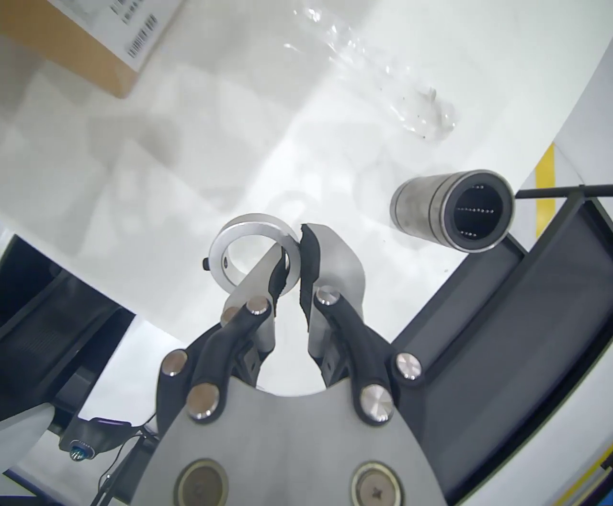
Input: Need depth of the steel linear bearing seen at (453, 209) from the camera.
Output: That's 5.2 in.
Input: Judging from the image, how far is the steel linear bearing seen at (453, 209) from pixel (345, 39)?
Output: I get 6.2 in.
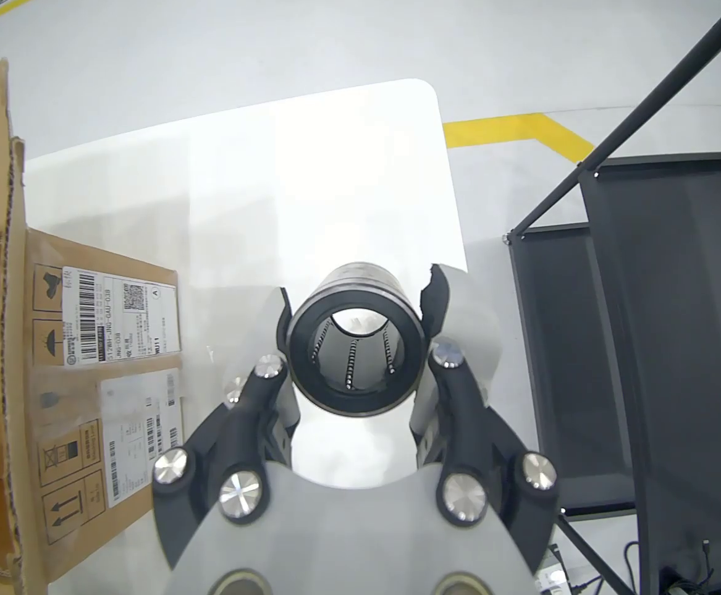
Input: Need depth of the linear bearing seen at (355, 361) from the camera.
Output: That's 5.0 in.
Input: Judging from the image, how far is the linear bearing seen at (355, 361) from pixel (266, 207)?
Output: I get 10.4 in.
